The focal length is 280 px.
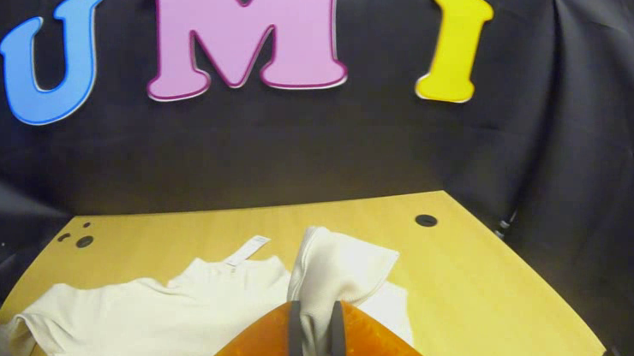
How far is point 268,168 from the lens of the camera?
1.960ft

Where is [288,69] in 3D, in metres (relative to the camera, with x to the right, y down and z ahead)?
(-0.050, -0.219, 0.455)

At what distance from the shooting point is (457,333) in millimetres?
305

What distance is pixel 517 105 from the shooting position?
23.80 inches

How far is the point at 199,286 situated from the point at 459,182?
0.746m

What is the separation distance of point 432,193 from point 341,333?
736mm

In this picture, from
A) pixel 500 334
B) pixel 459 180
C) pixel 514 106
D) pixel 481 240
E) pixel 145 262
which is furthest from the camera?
pixel 459 180

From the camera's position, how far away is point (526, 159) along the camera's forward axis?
68.0cm

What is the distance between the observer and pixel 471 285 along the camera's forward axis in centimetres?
40.2

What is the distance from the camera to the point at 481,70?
1.743 feet

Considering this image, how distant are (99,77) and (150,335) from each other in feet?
1.678

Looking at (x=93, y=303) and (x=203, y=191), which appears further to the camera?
(x=203, y=191)

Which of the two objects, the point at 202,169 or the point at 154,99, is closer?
the point at 154,99

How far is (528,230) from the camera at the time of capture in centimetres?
66.6

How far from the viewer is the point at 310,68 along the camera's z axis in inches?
18.19

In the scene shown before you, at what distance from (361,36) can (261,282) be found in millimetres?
522

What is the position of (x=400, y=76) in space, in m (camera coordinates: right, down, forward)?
(0.170, -0.235, 0.511)

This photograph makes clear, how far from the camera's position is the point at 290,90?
1.588ft

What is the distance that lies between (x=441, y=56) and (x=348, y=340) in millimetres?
602

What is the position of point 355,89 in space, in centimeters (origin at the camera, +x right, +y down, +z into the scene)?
(7.6, -19.6, 51.0)

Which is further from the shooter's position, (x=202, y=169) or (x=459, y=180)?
(x=459, y=180)

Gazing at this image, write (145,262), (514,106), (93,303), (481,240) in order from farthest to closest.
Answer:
(514,106), (481,240), (145,262), (93,303)

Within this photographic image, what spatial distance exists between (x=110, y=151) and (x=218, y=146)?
0.833 ft
